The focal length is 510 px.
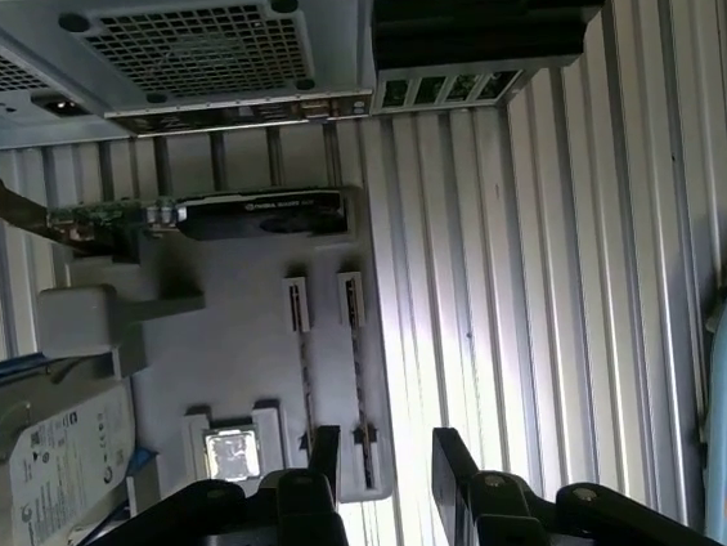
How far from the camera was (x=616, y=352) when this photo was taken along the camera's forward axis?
358 millimetres

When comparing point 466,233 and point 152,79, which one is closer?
point 152,79

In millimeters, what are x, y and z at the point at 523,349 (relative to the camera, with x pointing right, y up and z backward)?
(111, -53, -355)

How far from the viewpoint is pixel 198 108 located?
29.8cm

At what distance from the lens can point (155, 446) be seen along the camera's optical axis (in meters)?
0.342

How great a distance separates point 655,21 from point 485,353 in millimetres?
259

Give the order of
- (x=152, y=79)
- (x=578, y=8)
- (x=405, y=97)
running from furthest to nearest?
(x=405, y=97)
(x=152, y=79)
(x=578, y=8)

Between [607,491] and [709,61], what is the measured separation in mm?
368

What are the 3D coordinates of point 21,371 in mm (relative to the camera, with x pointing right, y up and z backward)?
(-166, -48, -239)

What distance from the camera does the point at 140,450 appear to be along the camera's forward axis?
0.341 m

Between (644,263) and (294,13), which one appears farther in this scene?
(644,263)

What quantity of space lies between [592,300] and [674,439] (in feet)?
0.383

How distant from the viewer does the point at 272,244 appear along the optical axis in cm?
34.3

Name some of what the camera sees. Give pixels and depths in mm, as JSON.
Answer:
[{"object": "ram", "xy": [358, 372], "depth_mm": 347}, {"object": "grey tray", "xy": [250, 357], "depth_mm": 343}, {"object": "dark expansion card", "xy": [263, 213], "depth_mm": 273}]

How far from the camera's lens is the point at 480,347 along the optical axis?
13.93 inches

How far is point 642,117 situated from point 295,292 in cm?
26.9

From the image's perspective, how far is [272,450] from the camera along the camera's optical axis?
13.20 inches

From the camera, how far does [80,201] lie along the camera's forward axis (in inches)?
13.61
